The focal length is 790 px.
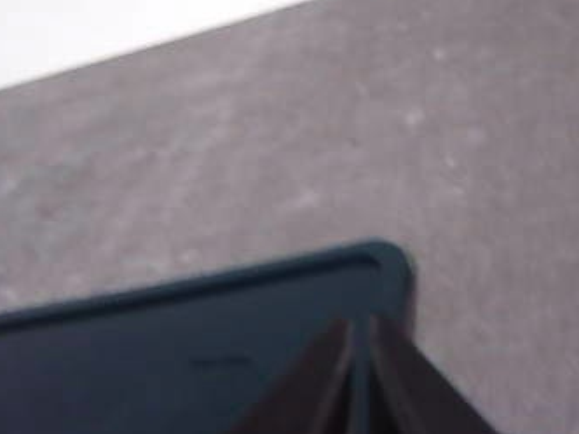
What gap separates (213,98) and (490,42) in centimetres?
22.2

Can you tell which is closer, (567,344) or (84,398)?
(567,344)

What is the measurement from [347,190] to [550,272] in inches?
5.49

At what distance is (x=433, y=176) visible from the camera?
0.421 metres

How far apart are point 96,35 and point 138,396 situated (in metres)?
0.502

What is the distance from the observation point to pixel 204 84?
651 mm

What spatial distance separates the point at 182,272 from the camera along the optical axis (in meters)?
0.435

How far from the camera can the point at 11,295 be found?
1.602 ft

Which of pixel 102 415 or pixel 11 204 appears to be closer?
pixel 102 415

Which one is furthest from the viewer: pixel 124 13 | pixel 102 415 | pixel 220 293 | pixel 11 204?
pixel 124 13

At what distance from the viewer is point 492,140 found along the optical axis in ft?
1.401

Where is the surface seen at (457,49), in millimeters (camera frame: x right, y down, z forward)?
(116, -116, 532)

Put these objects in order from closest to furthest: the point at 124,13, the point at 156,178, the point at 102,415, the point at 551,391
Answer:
the point at 551,391
the point at 102,415
the point at 156,178
the point at 124,13

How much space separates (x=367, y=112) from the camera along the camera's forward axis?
0.508 metres

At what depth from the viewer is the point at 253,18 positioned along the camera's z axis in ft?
2.423

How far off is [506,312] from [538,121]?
0.146 metres

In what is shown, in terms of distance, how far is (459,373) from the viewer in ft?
1.016

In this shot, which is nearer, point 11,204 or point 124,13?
point 11,204

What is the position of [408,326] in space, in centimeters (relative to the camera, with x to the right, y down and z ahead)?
(5.1, 4.7, 34.0)

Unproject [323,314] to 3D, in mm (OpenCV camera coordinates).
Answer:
(15, 44, 358)

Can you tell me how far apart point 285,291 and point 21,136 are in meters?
0.410

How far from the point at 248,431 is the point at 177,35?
0.709 metres

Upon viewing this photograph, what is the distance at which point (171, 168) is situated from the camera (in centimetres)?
54.6
